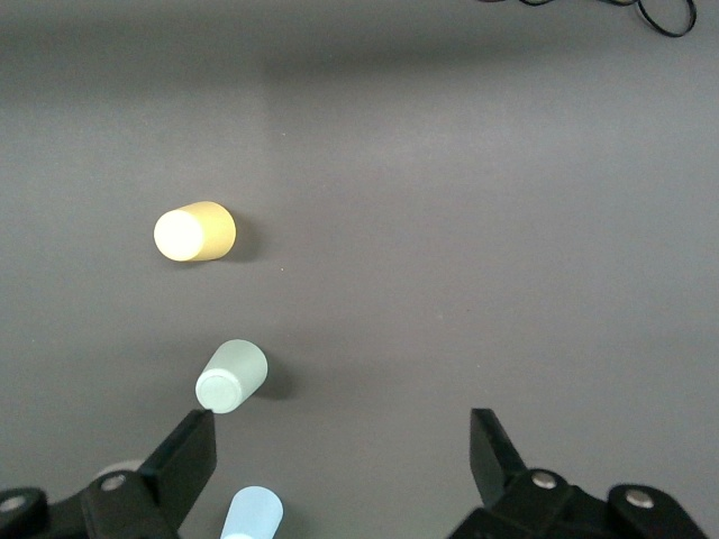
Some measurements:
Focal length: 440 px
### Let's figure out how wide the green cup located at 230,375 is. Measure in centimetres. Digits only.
6.6

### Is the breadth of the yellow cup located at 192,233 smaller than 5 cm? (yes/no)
No

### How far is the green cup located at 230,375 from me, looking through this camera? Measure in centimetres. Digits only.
50.1

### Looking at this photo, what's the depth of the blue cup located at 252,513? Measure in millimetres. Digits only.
579

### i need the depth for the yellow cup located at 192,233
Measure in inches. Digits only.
19.0

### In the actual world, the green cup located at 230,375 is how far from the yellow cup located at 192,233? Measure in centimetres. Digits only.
16.8

